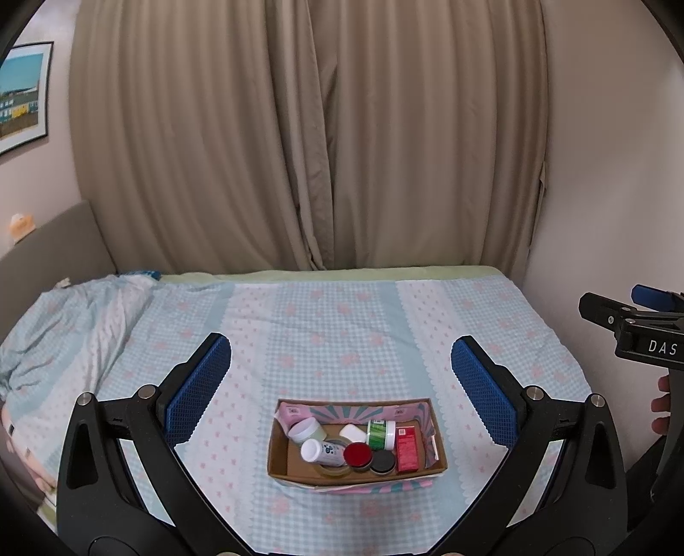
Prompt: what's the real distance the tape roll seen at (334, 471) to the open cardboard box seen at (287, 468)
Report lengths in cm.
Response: 10 cm.

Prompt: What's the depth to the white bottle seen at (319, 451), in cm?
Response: 37 cm.

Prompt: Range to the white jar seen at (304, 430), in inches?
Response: 17 in.

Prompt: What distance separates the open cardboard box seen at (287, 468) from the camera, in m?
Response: 0.41 m.

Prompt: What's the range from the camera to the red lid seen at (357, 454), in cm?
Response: 38 cm.

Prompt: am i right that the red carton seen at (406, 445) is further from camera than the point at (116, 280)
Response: No.

